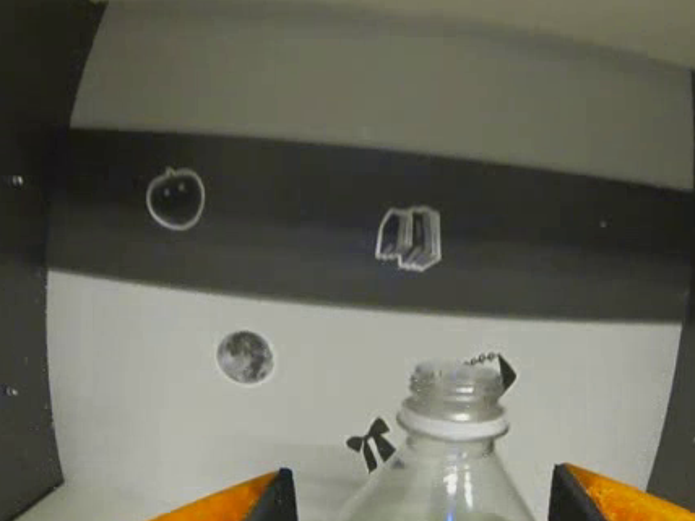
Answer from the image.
**Tell me how far into the scene the surface at (637,8) sits, measured from the camera. Use a full sentence.**
Relative to the camera, the surface at (637,8) sits at a depth of 258 millimetres.

**Guess how far the surface at (473,86) is from the lens. Use a full sentence.**
The camera's distance to the surface at (473,86) comes out to 329 millimetres.

**Give me the depth of the surface at (125,476). Use a full sentence.**
From the viewpoint of this photo, the surface at (125,476) is 356 millimetres away.

**Estimate the camera's range to the surface at (598,336). Use a full sentence.**
The camera sees the surface at (598,336) at a depth of 341 millimetres.

**Let me check the distance from the surface at (315,219) to the surface at (473,86). Use a full sentence.**
The surface at (315,219) and the surface at (473,86) sit about 148 millimetres from each other.

**Give an estimate of the distance between the surface at (310,513) and the surface at (559,286). Use a full sentence.**
The estimated distance from the surface at (559,286) to the surface at (310,513) is 269 millimetres.

**Compute the depth of the surface at (559,286) in camera coordinates. Use a full sentence.**
Looking through the camera, the surface at (559,286) is about 338 millimetres away.

**Estimate, in the real 3D scene, the distance from the surface at (637,8) to the surface at (598,336). Use a full sentence.**
From the surface at (637,8) to the surface at (598,336) it is 263 millimetres.

